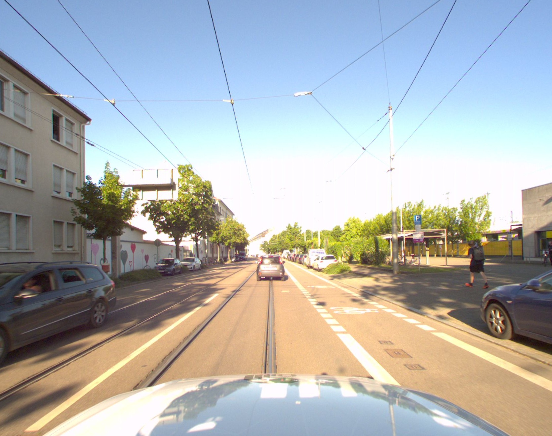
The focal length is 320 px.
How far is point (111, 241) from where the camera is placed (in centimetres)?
2393

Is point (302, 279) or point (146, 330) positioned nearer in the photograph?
point (146, 330)

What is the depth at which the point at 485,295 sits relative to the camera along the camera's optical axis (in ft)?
19.9

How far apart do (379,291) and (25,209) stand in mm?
17080

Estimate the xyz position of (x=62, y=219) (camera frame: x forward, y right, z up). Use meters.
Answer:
(18.38, -12.44, -0.12)

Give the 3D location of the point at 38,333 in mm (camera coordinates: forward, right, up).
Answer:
(5051, -3958, -1896)

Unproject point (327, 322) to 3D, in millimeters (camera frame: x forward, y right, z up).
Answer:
(6954, 1130, -2289)

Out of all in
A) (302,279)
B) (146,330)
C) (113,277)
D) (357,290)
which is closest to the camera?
(146,330)

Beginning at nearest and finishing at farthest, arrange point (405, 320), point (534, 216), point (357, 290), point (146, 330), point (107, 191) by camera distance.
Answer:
point (146, 330)
point (405, 320)
point (357, 290)
point (107, 191)
point (534, 216)

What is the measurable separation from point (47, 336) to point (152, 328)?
6.05ft

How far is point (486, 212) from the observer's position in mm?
42026

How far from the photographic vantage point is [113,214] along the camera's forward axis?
1771 centimetres

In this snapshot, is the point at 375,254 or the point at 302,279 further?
the point at 375,254

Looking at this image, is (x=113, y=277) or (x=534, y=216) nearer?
(x=113, y=277)

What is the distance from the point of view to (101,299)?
687 cm

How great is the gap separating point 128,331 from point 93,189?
13.6 meters

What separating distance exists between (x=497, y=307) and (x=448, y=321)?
154 cm

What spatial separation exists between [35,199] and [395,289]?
18.0m

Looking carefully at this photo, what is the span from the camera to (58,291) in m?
5.55

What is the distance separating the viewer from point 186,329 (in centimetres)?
638

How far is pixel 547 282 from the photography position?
4.92 metres

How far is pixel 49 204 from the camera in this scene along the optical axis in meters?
17.4

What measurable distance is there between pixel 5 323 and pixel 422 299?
1034cm
